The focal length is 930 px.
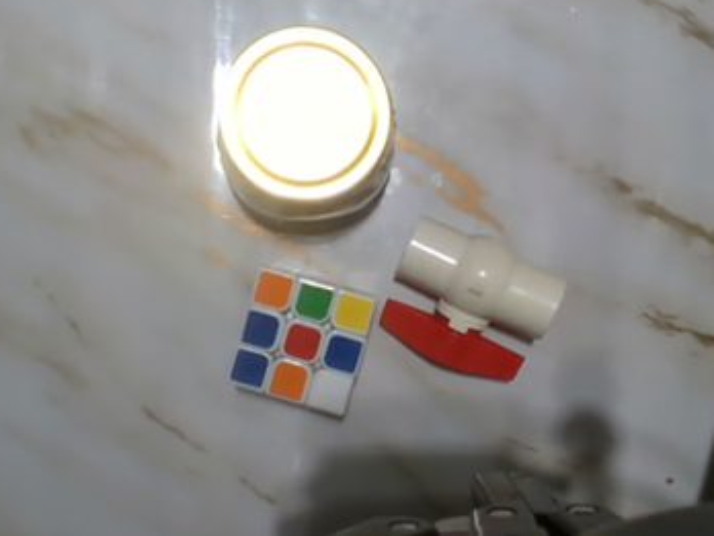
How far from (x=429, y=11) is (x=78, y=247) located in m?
0.21

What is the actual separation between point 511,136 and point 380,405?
0.15 metres

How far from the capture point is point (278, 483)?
0.46 m

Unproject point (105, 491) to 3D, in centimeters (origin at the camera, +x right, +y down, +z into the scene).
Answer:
(-12.5, 11.1, 45.9)

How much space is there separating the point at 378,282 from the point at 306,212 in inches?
2.91

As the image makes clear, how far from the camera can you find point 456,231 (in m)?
0.45

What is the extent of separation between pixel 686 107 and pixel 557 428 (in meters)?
0.17

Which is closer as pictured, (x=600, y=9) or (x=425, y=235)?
(x=425, y=235)

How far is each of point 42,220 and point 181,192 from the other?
70 millimetres

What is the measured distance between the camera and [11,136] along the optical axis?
1.502 ft

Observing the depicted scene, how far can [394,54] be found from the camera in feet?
1.52

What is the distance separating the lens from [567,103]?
1.536ft

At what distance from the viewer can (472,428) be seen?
1.531ft

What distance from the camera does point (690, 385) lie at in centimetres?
47.1

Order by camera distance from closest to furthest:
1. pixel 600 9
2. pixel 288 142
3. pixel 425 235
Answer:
pixel 288 142 < pixel 425 235 < pixel 600 9

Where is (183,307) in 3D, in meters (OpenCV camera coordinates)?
(-0.086, 0.019, 0.461)

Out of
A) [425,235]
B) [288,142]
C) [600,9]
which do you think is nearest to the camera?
[288,142]

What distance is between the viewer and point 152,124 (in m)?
0.46

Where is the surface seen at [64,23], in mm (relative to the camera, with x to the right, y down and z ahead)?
(-144, -120, 459)

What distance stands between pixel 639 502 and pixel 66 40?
1.204 feet

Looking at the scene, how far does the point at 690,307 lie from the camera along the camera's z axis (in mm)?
471

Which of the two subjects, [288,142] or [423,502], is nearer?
[288,142]
